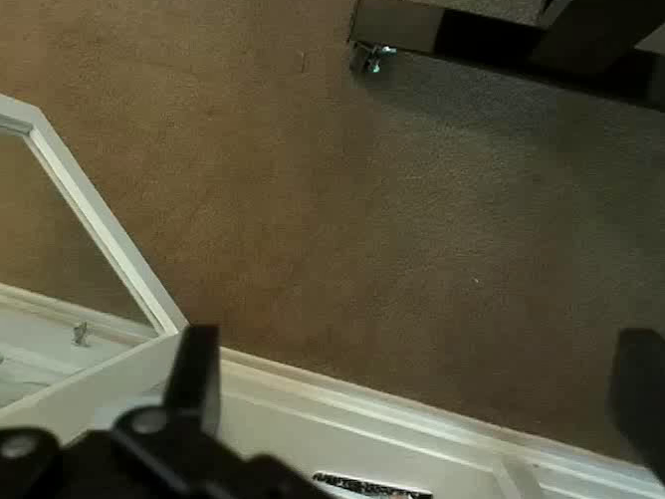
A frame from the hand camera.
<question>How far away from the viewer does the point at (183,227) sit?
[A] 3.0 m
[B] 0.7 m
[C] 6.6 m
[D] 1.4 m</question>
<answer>D</answer>
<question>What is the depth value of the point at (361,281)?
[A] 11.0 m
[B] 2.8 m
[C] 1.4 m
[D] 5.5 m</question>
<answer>C</answer>
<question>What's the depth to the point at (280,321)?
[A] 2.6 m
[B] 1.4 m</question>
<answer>B</answer>
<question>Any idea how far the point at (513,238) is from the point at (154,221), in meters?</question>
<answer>0.7 m</answer>
